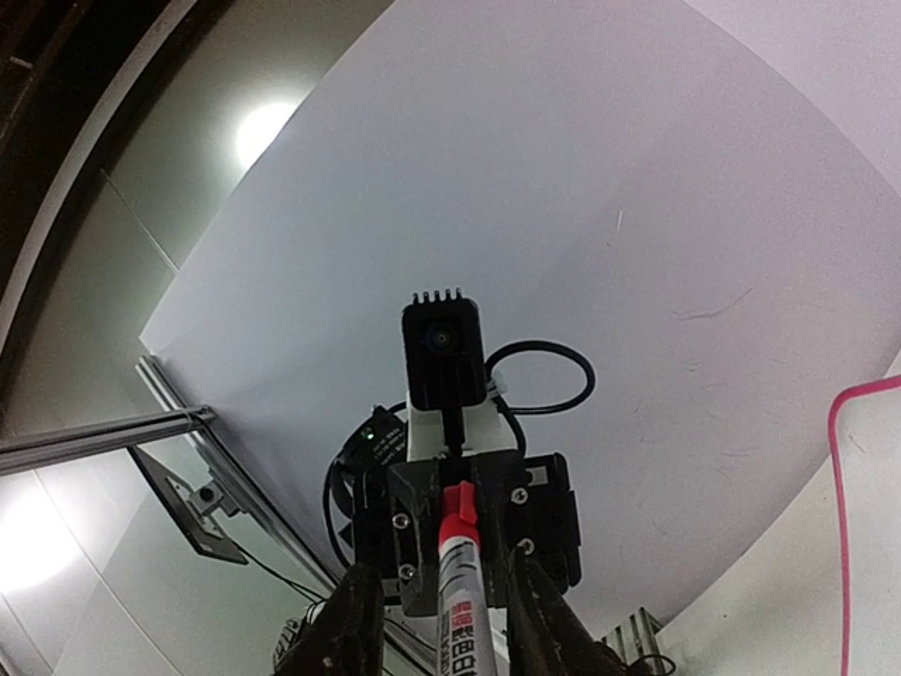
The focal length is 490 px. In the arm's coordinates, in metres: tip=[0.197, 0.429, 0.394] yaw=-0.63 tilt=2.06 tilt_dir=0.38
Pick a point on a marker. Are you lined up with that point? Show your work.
Marker: pixel (465, 627)
Where the gripper would land, going straight down: (451, 581)
Offset right in the image ~ -0.001 m
Offset up in the image ~ -0.017 m
Image right, in the arm's axes = (cos(yaw), sin(yaw)) = (cos(-0.63), sin(-0.63)) = (0.808, -0.589)
Image up, in the arm's axes = (-sin(yaw), cos(yaw)) = (0.589, 0.808)
Move = offset right * image right + offset up * image up = -0.001 * (0.808, -0.589) + (-0.017) * (0.589, 0.808) = (-0.011, -0.013) m
New position = tip + move = (0.197, 0.429) + (-0.011, -0.013) = (0.186, 0.416) m
Distance to move = sqrt((-0.011)**2 + (-0.013)**2) = 0.017 m
Lined up (within 0.02 m)? 0.017 < 0.02, so yes
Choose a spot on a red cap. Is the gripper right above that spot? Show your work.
Red cap: pixel (458, 499)
Where the gripper would land, going straight down: (451, 581)
Offset right in the image ~ 0.013 m
Offset up in the image ~ 0.044 m
Image right, in the arm's axes = (cos(yaw), sin(yaw)) = (cos(-0.63), sin(-0.63)) = (0.808, -0.589)
Image up, in the arm's axes = (-sin(yaw), cos(yaw)) = (0.589, 0.808)
Move = offset right * image right + offset up * image up = 0.013 * (0.808, -0.589) + 0.044 * (0.589, 0.808) = (0.036, 0.028) m
New position = tip + move = (0.197, 0.429) + (0.036, 0.028) = (0.233, 0.457) m
Distance to move = sqrt(0.036**2 + 0.028**2) = 0.046 m
Lined up (within 0.02 m)? 0.046 >= 0.02, so no
